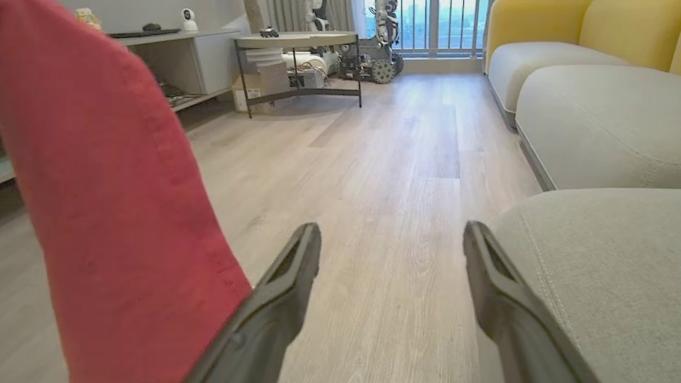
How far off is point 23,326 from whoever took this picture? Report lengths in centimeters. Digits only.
91

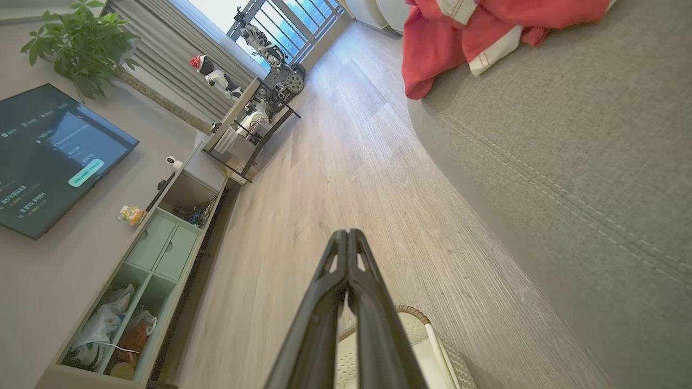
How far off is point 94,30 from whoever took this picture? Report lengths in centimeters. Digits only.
237

